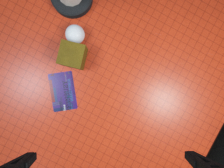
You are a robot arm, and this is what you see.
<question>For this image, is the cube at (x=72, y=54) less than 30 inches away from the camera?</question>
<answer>yep</answer>
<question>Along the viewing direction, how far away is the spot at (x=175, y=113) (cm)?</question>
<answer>Approximately 38.1 centimetres.</answer>
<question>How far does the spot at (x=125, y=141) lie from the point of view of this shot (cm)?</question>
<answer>The depth is 37.8 centimetres.</answer>
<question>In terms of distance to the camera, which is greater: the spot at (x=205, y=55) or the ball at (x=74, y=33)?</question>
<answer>The spot at (x=205, y=55) sits farther back.</answer>
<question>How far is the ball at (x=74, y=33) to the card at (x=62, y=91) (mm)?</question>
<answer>Around 129 millimetres.</answer>
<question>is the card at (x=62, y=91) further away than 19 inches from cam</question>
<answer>nope</answer>
